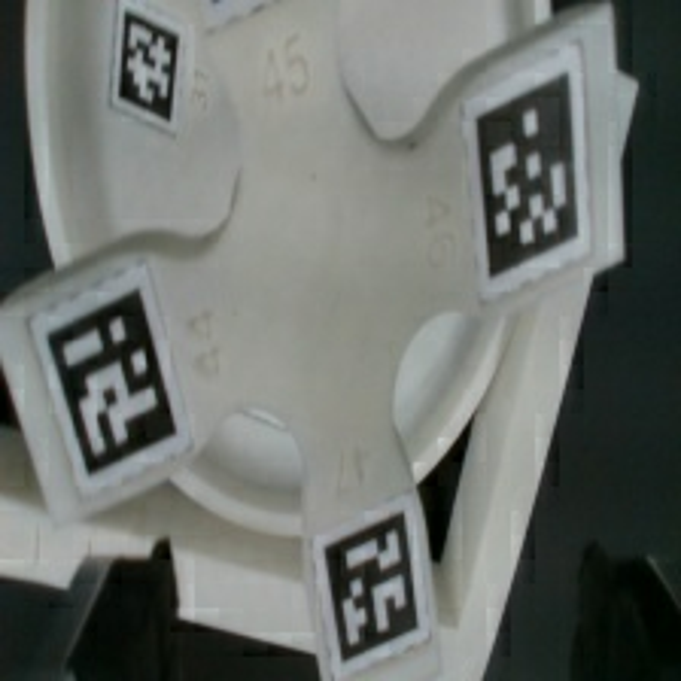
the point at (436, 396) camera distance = 0.23 meters.
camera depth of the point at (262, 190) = 0.10 meters.
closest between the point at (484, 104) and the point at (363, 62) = The point at (484, 104).
